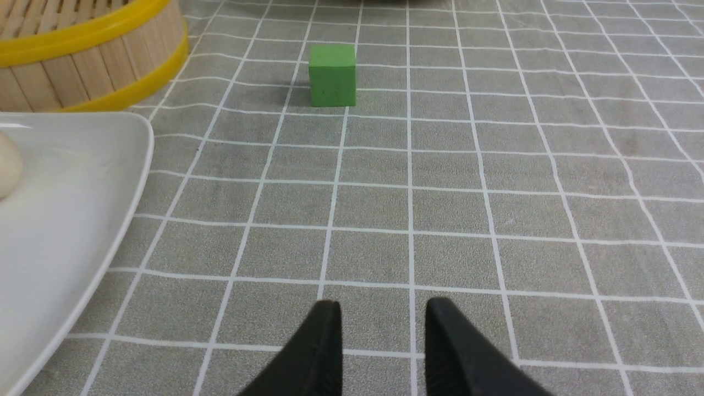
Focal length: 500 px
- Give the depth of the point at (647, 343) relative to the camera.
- 23.8 cm
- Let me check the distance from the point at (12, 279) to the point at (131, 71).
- 17.8 cm
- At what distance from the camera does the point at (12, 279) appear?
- 26.1 cm
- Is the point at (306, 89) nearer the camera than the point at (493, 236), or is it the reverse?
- the point at (493, 236)
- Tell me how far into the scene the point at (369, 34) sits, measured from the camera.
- 47.3 cm
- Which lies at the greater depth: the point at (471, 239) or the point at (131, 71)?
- the point at (131, 71)
